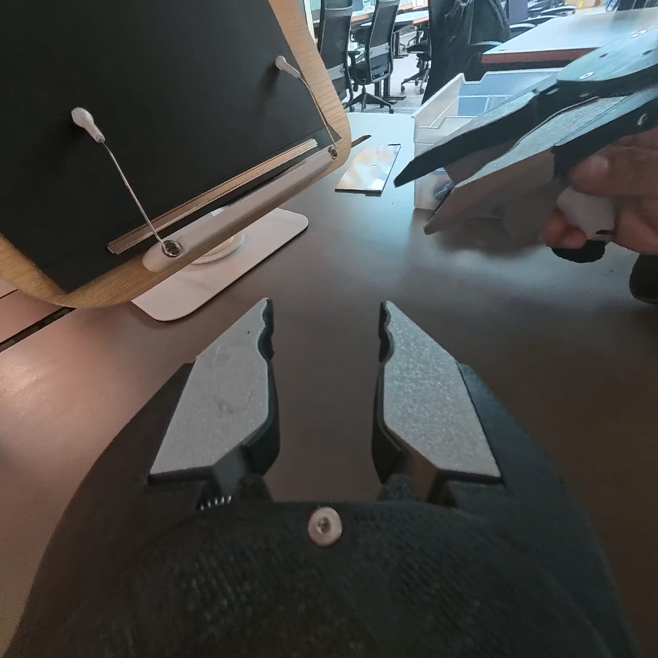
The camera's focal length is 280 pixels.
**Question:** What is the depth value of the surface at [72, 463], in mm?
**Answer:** 196 mm

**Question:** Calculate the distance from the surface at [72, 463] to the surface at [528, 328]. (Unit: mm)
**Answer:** 351 mm

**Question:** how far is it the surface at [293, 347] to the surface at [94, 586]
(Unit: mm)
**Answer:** 198 mm

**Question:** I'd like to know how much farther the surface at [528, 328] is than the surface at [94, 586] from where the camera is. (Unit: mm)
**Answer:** 182 mm

